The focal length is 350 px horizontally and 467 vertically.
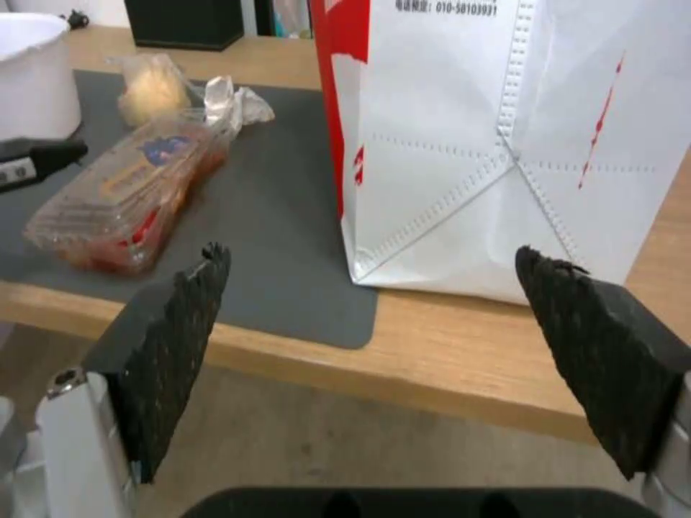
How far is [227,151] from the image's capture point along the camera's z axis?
438mm

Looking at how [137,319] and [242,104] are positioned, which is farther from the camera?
[242,104]

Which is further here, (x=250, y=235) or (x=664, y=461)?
(x=250, y=235)

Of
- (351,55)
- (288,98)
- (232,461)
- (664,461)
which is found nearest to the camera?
(664,461)

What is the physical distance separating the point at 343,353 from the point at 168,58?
0.428 meters

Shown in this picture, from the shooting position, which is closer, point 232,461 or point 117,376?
point 117,376

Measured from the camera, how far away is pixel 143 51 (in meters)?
0.745

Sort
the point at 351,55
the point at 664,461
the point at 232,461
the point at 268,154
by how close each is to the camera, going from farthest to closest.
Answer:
1. the point at 232,461
2. the point at 268,154
3. the point at 351,55
4. the point at 664,461

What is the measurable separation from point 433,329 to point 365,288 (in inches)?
2.42

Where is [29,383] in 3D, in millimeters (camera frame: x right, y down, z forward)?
(-989, 290, 1082)

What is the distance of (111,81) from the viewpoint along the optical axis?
613 mm

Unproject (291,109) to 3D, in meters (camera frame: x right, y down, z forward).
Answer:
(-0.083, -0.171, 0.530)

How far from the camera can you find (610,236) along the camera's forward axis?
9.45 inches

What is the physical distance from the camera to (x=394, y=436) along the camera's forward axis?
923mm

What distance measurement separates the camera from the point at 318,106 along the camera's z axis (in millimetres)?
535

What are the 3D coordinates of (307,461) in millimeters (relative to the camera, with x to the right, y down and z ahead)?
(-98, 382, 876)

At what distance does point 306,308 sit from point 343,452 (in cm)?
69.9

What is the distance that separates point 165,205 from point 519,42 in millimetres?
305

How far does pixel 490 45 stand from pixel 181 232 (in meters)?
0.296

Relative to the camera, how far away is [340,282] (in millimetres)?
300

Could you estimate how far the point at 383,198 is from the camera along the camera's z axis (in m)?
0.257

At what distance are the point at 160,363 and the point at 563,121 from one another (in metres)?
0.231

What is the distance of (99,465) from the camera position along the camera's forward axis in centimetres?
6.3
